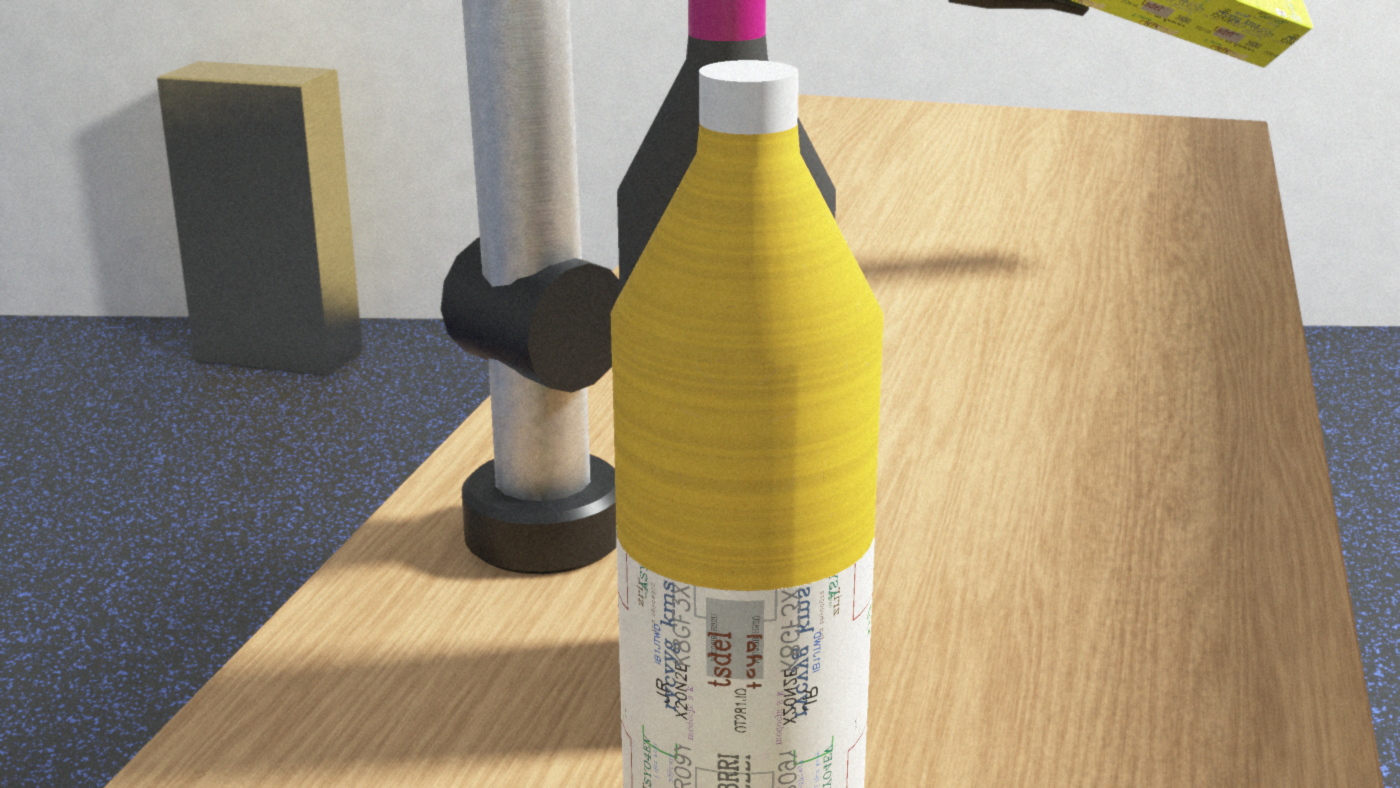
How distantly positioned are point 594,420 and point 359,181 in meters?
2.82

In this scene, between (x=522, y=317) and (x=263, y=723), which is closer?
(x=263, y=723)

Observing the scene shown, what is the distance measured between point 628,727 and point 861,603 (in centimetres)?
9.5

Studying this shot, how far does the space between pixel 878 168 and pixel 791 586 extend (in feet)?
3.53

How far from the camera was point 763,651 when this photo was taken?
533 millimetres

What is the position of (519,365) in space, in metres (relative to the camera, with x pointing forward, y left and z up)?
(0.804, 0.088, 0.014)

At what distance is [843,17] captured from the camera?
3535 mm

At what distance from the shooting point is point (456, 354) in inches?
142.93

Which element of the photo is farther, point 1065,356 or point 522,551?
point 1065,356

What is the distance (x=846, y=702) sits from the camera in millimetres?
559

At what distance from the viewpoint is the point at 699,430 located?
505 mm

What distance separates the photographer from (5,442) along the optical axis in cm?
321.6

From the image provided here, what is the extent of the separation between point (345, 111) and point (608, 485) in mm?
2960

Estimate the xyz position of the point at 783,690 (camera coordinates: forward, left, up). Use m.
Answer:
(0.540, -0.027, -0.097)

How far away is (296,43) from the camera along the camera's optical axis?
11.795 feet

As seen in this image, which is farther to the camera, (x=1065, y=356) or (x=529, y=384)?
(x=1065, y=356)

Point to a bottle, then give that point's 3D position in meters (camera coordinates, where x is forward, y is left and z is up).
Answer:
(745, 465), at (0.506, -0.014, -0.022)

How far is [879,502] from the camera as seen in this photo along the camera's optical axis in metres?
0.92
